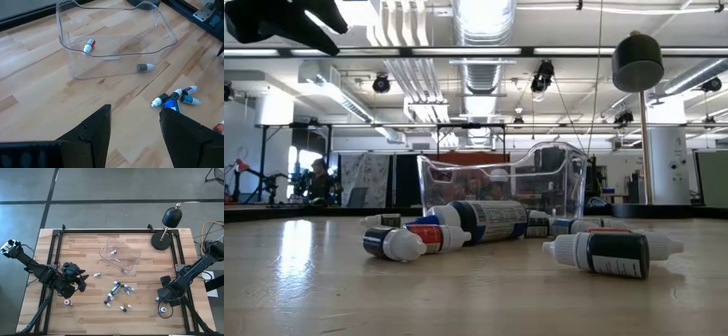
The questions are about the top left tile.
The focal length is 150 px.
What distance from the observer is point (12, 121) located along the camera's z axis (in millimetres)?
295

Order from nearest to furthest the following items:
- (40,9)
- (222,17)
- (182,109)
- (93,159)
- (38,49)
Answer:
(93,159) < (182,109) < (38,49) < (40,9) < (222,17)

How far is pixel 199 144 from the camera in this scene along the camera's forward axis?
60 millimetres

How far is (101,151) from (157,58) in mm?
405

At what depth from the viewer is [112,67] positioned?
39.9cm

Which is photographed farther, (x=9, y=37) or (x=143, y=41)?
(x=143, y=41)

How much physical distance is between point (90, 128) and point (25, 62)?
1.194 ft

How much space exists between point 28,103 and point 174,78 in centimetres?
36.0

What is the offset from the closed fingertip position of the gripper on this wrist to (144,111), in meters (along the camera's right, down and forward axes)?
(0.057, 0.042, 0.236)

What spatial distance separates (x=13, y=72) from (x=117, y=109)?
0.794 ft

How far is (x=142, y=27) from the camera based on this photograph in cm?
51.2

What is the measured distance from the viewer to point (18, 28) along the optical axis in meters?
0.42

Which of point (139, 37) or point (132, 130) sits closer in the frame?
point (132, 130)

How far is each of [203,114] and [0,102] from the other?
1.483 ft

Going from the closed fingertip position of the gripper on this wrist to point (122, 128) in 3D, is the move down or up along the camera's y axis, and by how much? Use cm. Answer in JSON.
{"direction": "down", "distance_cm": 7.3}

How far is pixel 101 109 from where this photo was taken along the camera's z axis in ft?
0.32

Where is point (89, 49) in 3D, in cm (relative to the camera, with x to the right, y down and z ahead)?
(-6.0, -9.0, 40.2)

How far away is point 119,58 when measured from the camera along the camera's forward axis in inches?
16.45

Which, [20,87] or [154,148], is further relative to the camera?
[20,87]

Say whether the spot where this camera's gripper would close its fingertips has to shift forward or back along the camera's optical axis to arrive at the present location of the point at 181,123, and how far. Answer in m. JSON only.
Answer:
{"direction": "back", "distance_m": 0.034}

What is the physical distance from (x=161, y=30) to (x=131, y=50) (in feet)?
0.56

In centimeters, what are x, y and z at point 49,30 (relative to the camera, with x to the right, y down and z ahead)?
(-17.5, -14.8, 43.6)

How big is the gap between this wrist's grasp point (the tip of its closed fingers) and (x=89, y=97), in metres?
0.24

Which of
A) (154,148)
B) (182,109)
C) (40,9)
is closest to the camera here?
(154,148)

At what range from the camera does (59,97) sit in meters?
0.33

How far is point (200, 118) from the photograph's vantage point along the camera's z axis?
1.161 feet

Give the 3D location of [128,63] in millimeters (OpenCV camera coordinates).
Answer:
(46, -56, 415)
